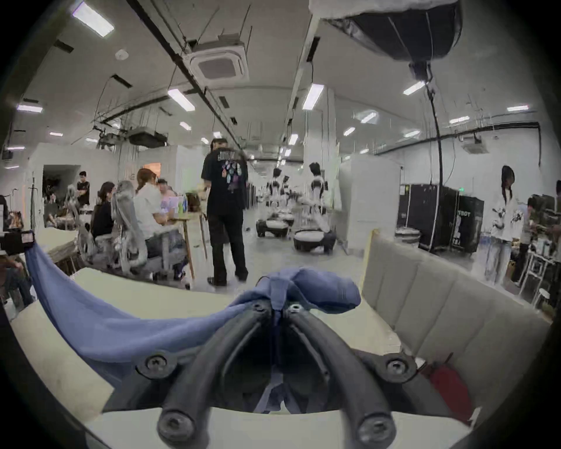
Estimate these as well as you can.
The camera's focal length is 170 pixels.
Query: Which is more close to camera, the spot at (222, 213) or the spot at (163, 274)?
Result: spot at (163, 274)
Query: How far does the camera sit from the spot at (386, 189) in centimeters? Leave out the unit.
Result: 256
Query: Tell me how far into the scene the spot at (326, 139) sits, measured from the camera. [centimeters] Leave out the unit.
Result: 325
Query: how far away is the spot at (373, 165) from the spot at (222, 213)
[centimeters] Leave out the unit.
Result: 255
